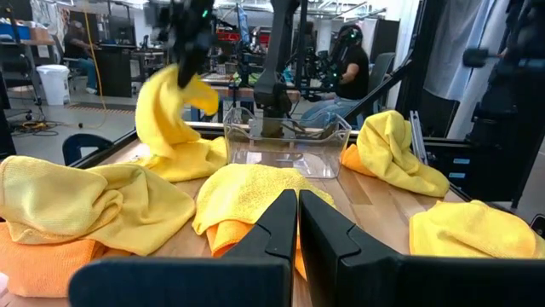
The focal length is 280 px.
### How far away is the orange cloth at <38, 267> from the hand's fingertips?
about 29.5 centimetres

### Distance from the end of the fingers to the yellow towel at <111, 204>, please.
about 30.7 centimetres

